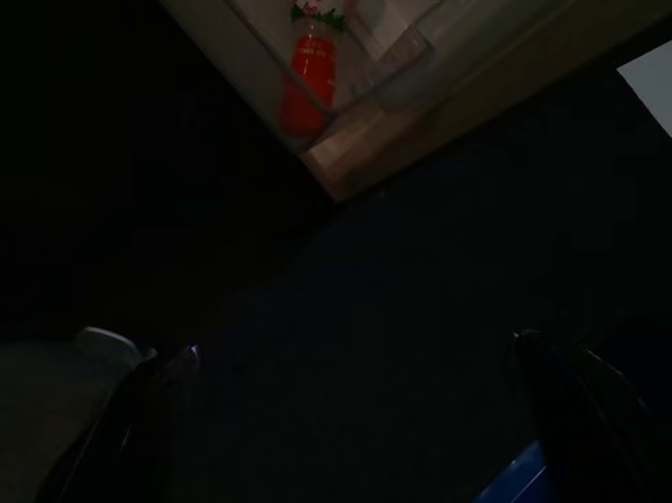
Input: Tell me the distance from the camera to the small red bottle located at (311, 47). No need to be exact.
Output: 313 millimetres
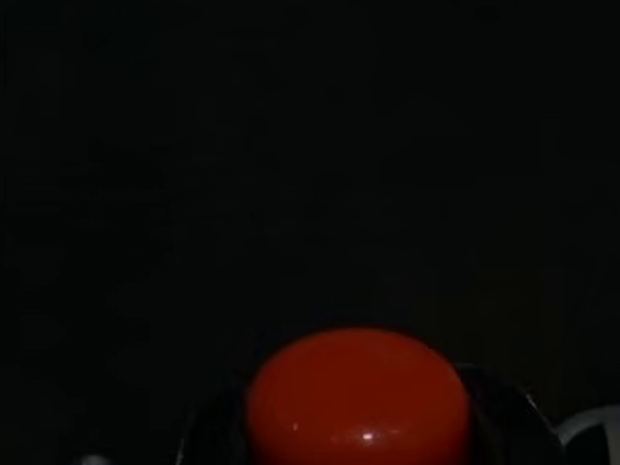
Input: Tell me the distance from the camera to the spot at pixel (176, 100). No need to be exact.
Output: 719 millimetres
